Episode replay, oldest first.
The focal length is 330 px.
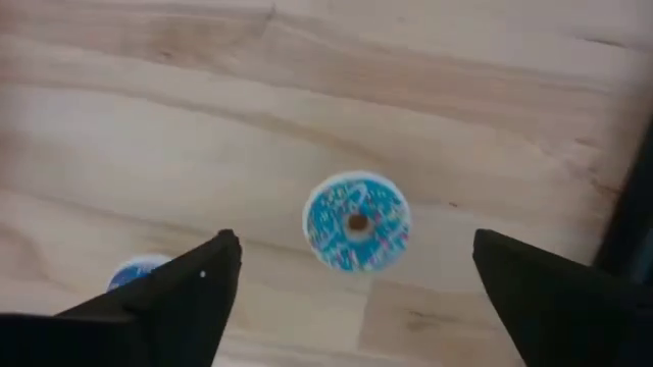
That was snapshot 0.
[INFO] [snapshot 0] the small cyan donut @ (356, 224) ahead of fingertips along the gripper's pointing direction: 36 mm
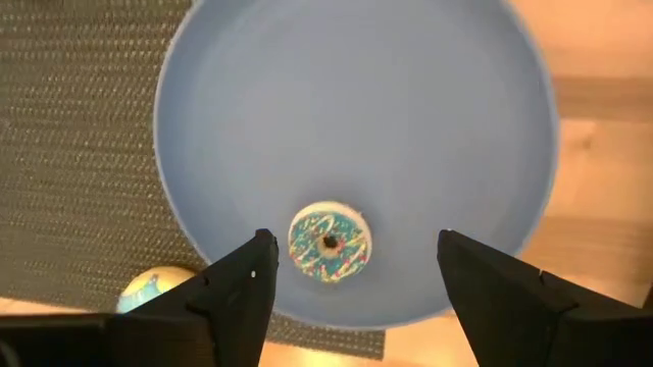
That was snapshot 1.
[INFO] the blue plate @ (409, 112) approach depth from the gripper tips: 72 mm
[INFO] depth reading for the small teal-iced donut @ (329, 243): 194 mm
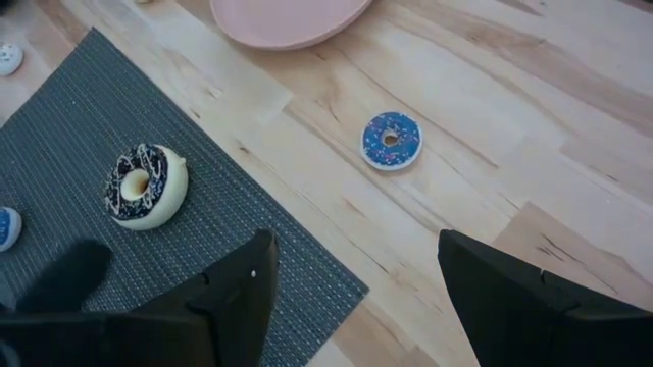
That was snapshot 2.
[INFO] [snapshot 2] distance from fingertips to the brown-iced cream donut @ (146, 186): 265 mm
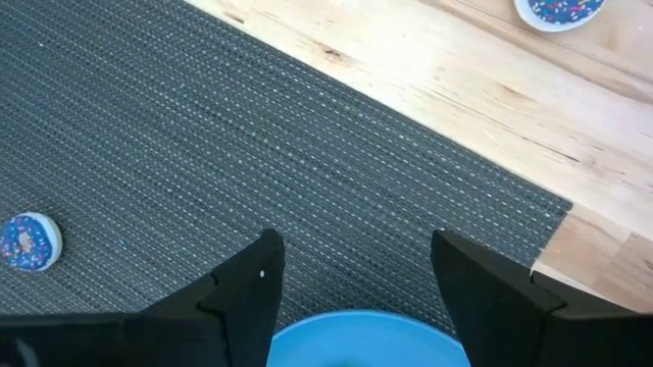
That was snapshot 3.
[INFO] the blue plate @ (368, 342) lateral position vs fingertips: 17 mm to the right
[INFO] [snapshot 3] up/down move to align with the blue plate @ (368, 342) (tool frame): 126 mm down
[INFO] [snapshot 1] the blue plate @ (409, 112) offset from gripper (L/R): 30 mm to the right
